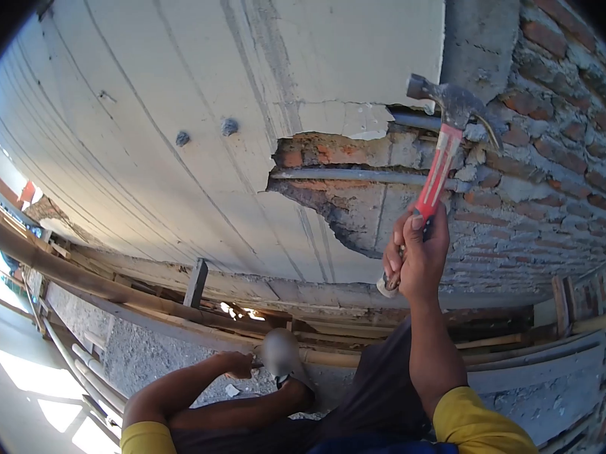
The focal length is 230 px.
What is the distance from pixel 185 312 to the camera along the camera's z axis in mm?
873

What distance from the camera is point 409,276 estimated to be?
0.240 metres

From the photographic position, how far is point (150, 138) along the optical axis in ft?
1.304

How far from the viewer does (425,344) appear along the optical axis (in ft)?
0.868

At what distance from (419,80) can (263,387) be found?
2.537 feet

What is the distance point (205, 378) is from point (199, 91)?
1.637 feet

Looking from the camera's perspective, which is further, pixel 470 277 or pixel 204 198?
pixel 470 277

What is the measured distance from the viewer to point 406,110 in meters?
0.301

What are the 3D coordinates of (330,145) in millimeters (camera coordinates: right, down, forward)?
(49, -150, 409)

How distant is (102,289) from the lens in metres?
0.462

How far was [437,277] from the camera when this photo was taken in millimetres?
237

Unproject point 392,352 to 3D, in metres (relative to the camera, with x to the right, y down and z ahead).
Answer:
(0.213, 0.294, 0.464)

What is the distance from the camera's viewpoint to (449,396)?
22.4 centimetres

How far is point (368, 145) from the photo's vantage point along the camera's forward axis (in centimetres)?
38.5

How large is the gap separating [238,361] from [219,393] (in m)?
0.280

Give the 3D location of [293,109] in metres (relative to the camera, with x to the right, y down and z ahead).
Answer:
(-0.015, -0.180, 0.325)

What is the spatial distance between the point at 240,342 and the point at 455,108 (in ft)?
2.366

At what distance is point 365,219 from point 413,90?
1.386ft

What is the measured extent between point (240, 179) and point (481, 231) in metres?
0.681

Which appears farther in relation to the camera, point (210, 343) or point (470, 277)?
point (470, 277)
